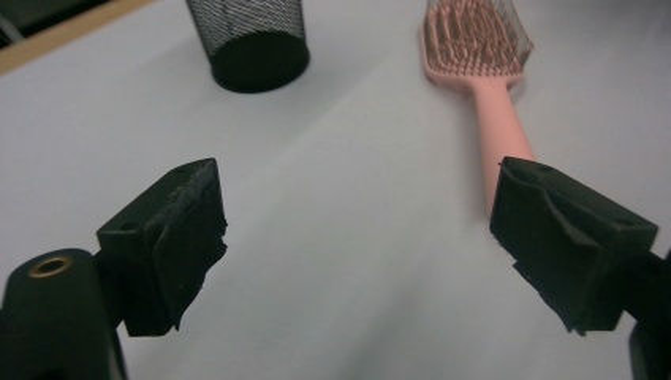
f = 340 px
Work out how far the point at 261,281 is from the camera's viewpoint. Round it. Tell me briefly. Maybe 0.18 metres.
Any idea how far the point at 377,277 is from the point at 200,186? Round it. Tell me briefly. Straight line: 0.11 metres.
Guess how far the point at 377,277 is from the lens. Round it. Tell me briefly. Somewhere near 0.17 metres.
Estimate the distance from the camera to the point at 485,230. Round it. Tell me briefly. Estimated at 0.19 metres.
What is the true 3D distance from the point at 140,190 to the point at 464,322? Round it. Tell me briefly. ~0.20 metres
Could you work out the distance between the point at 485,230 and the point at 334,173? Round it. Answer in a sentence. It's about 0.09 metres.
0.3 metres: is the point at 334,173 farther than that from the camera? no
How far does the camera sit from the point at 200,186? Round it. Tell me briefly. Roughly 0.09 metres.
